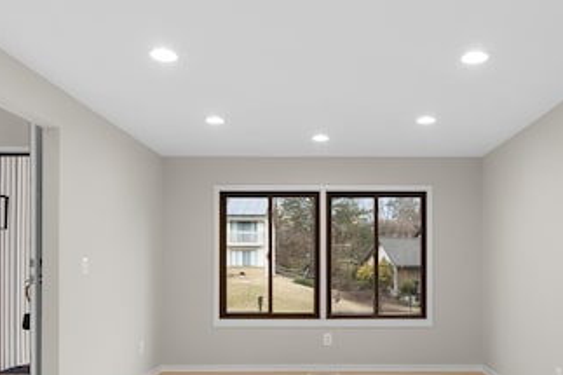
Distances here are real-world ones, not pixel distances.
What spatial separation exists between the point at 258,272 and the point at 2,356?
9.34ft

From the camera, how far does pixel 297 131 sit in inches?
213

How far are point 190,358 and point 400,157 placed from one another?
130 inches

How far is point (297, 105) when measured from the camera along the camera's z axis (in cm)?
456

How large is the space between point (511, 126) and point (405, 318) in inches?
97.5

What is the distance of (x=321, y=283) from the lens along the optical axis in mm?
6424

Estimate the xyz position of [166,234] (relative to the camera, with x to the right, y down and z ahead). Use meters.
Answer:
(-1.29, 0.56, 6.55)

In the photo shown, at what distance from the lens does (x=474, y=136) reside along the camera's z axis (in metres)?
5.45

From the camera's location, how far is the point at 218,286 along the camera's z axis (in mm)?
6466

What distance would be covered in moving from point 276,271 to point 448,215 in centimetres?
210

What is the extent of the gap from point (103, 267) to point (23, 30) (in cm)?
220

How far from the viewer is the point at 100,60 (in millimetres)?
3706

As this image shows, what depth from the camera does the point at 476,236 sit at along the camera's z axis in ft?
20.7

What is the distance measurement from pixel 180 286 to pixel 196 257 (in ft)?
1.25

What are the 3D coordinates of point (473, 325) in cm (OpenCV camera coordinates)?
(220, 157, 616)

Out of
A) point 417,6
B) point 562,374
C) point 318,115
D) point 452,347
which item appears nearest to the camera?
point 417,6

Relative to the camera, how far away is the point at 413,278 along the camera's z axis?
6.43 metres

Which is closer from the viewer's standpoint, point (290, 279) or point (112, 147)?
point (112, 147)

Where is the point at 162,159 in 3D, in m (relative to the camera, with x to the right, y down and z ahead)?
(-1.32, -0.29, 6.65)

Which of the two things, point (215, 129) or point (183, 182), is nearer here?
point (215, 129)

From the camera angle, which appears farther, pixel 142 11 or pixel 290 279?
pixel 290 279

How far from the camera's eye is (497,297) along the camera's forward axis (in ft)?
18.5

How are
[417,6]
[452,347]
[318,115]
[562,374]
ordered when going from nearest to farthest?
1. [417,6]
2. [562,374]
3. [318,115]
4. [452,347]
